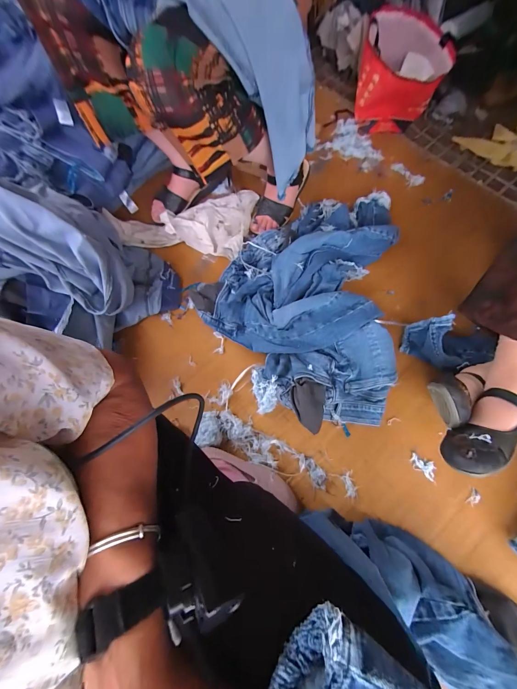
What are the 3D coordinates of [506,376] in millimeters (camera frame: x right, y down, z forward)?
(413, 53, 444)

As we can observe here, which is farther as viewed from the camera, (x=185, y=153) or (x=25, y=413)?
(x=185, y=153)

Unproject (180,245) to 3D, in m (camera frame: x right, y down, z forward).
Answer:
(-0.229, -0.292, 0.786)

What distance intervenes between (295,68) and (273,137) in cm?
11.1

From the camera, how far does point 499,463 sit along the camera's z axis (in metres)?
0.377

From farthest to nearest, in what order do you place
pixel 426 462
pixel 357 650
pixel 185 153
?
pixel 426 462, pixel 185 153, pixel 357 650

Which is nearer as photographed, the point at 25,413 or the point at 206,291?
the point at 25,413

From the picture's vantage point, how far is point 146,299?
70.0 cm

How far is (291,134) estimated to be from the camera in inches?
22.69

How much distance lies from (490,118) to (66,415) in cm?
157.9

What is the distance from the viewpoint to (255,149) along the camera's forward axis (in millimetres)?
547

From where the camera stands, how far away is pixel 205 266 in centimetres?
79.0

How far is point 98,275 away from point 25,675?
58.4 centimetres

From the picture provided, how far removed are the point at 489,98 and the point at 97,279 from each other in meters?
1.541

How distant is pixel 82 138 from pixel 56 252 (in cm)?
39.2

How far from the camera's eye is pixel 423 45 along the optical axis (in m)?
0.910

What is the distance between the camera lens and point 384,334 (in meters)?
0.528

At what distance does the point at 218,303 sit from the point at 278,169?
33.9cm

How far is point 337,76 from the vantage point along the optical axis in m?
1.177

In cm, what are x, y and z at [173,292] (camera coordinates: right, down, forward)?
(-23.2, -14.3, 72.9)

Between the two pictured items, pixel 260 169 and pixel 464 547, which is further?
pixel 260 169

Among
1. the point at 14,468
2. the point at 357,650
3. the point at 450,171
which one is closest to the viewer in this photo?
the point at 14,468

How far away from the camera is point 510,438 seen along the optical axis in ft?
1.279
